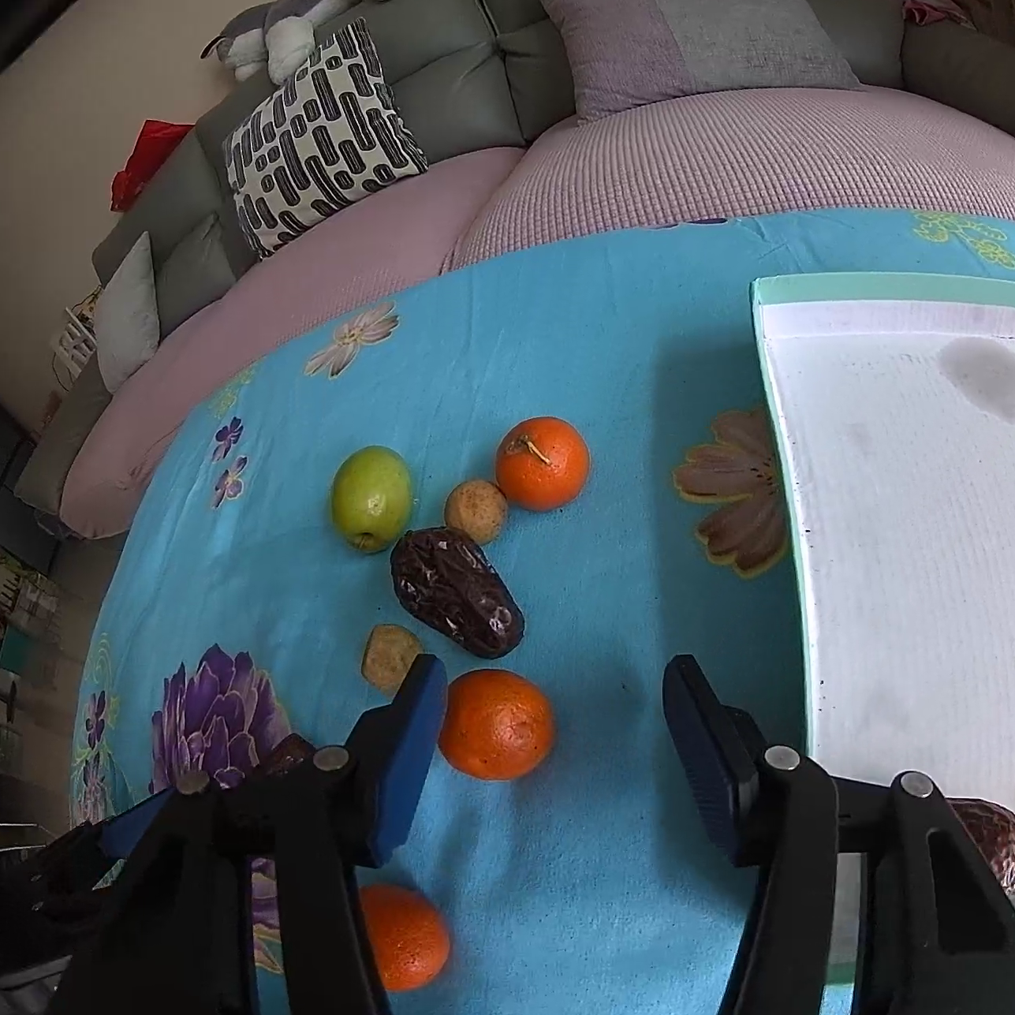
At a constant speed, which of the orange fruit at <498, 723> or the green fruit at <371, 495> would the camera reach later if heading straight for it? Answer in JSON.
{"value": "the green fruit"}
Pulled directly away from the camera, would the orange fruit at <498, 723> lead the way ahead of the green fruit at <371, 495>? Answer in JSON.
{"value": "no"}
